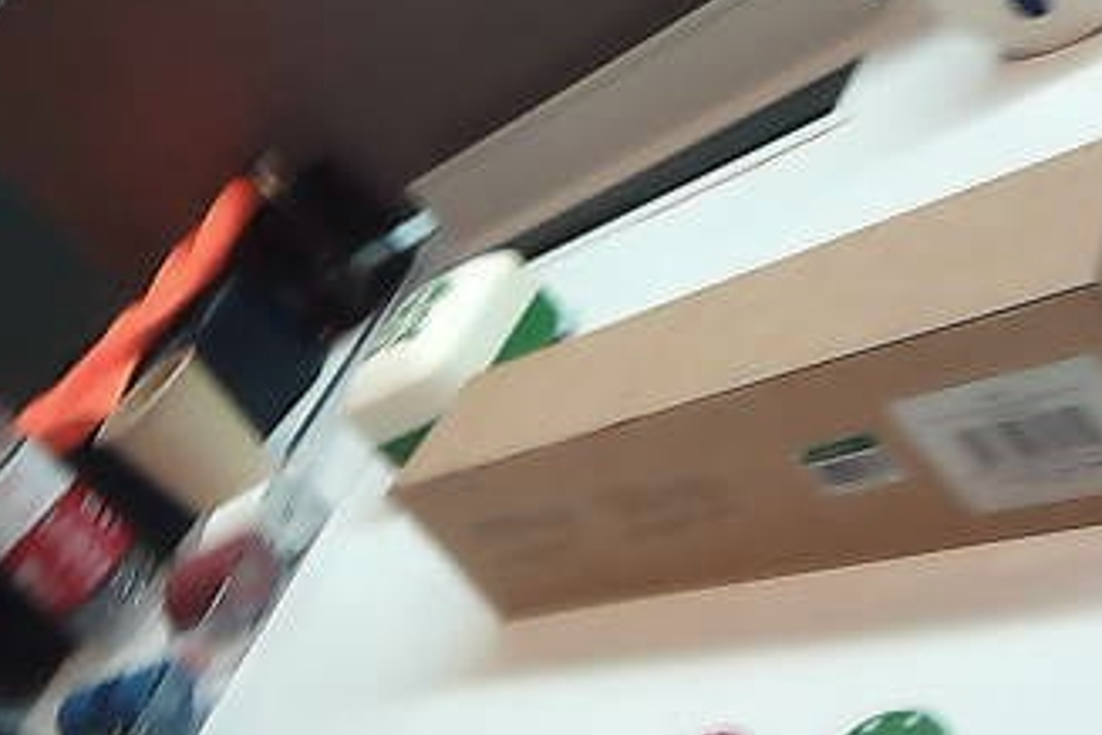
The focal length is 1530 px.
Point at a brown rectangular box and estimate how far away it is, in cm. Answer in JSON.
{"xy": [1056, 348], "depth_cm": 35.7}
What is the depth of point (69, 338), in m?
3.487
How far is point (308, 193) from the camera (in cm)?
107.9
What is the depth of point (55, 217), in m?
1.326
